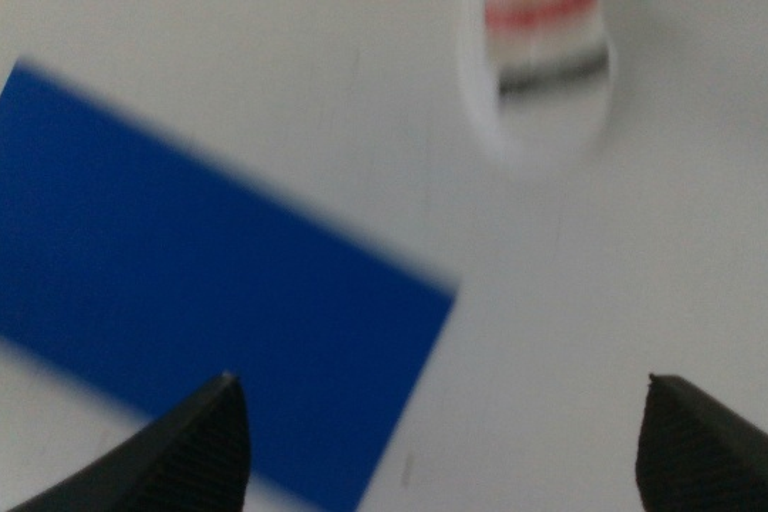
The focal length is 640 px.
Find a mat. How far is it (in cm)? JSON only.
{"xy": [182, 270], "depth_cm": 25.5}
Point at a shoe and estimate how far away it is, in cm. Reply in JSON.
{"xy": [539, 59], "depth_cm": 21.9}
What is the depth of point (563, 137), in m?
0.257
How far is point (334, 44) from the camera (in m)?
0.259
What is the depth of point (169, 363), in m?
0.254
